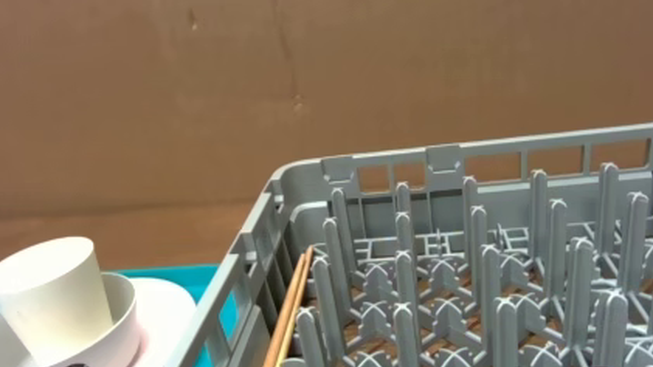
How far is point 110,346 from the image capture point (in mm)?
353

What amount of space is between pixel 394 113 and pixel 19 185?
21.29 inches

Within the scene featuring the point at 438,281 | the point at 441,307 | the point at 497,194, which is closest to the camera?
the point at 441,307

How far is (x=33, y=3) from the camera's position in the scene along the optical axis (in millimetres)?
615

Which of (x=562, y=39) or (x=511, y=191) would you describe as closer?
(x=511, y=191)

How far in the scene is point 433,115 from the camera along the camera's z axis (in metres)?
0.592

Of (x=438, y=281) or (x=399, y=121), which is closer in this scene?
(x=438, y=281)

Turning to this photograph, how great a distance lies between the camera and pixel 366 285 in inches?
15.78

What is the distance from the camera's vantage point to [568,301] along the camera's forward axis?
12.17 inches

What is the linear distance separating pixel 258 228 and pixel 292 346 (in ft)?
0.296

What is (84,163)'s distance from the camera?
69.2 centimetres

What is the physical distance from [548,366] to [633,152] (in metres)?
0.254

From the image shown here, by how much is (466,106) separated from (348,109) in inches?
5.39

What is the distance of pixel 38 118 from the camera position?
676mm

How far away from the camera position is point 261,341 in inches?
13.47

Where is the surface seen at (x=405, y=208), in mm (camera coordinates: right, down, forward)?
(70, 22, 445)

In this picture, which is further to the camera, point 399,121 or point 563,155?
point 399,121

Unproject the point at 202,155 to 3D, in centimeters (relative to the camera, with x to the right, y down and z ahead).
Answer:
(-16.0, -3.5, 65.8)

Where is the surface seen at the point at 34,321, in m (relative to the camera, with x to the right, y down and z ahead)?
(-0.208, 0.099, 0.357)

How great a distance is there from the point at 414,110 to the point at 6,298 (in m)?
0.439

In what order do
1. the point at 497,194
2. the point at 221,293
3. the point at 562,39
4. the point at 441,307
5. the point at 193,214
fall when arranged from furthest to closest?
the point at 193,214 → the point at 562,39 → the point at 497,194 → the point at 441,307 → the point at 221,293

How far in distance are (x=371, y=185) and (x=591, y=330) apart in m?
0.222

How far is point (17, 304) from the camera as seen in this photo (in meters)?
0.348
